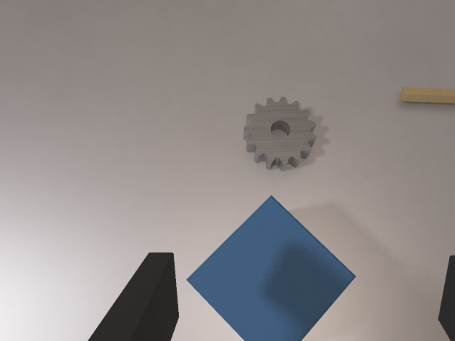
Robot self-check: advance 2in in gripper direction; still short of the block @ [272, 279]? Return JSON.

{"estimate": false}

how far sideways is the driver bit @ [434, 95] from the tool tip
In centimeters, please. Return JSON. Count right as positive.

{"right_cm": 8.2}

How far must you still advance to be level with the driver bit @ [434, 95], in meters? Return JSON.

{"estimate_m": 0.136}

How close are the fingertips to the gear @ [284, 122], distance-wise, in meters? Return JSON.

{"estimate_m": 0.117}

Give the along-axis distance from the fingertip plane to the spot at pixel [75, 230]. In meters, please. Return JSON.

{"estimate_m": 0.083}

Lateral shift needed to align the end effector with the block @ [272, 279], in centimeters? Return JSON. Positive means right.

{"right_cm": -1.1}

